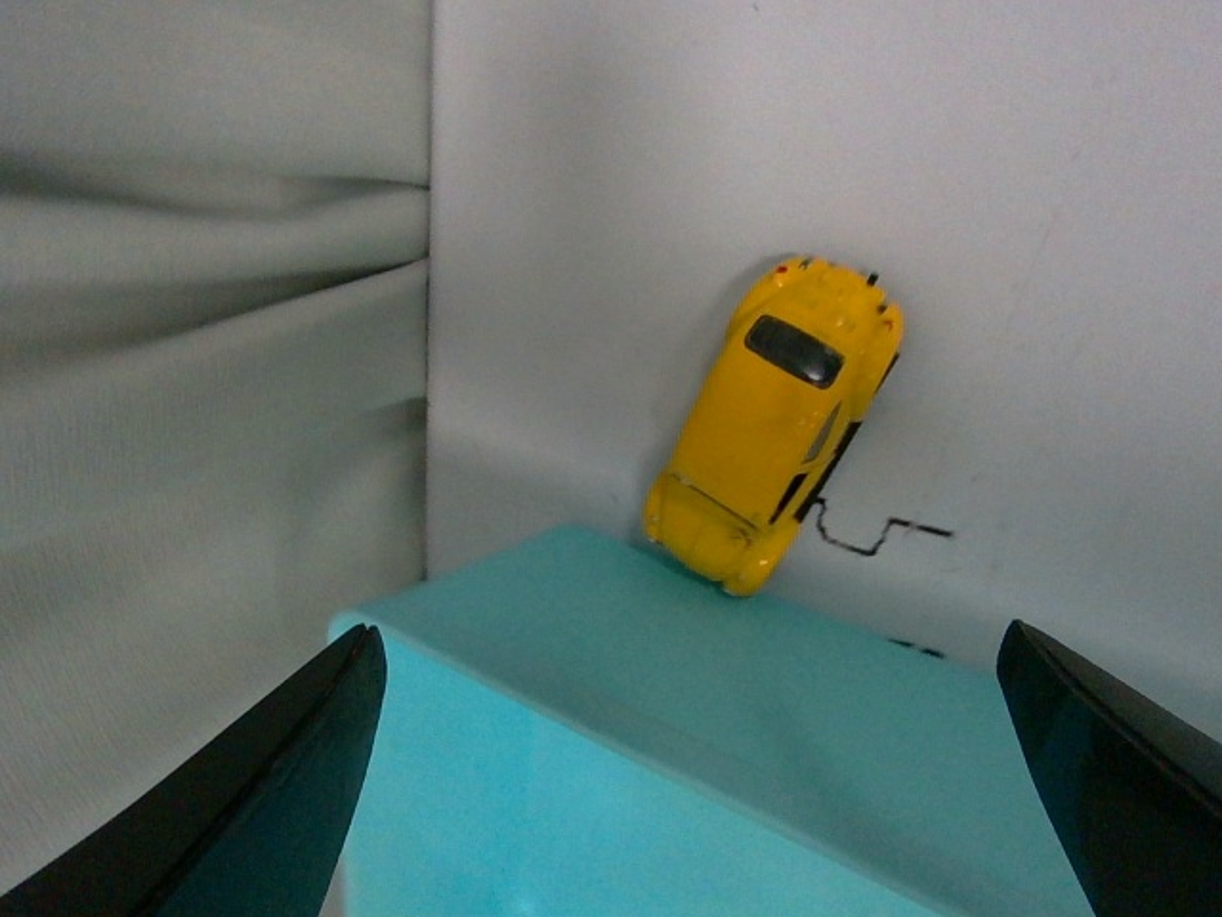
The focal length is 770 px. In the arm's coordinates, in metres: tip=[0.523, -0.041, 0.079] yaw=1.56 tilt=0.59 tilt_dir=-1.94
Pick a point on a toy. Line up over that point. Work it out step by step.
Toy: at (776, 421)
Going straight down, the gripper lands at: (911, 406)
Gap right in the image ≈ -0.028 m
Gap up in the image ≈ 0.000 m
Image right, in the arm's axes = (cos(yaw), sin(yaw)) = (cos(1.56), sin(1.56)) = (0.011, 1.000)
Image up, in the arm's axes = (-sin(yaw), cos(yaw)) = (-1.000, 0.011)
Move = gap right × image right + gap up × image up = -0.028 × (0.011, 1.000) + 0.000 × (-1.000, 0.011) = (0.000, -0.028) m
Goal = tip + move = (0.523, -0.041) + (0.000, -0.028) = (0.523, -0.069) m
Distance to move = √(0.000² + (-0.028)²) = 0.028 m
Lined up before moving (within 0.02 m)? 0.028 ≥ 0.02, so no
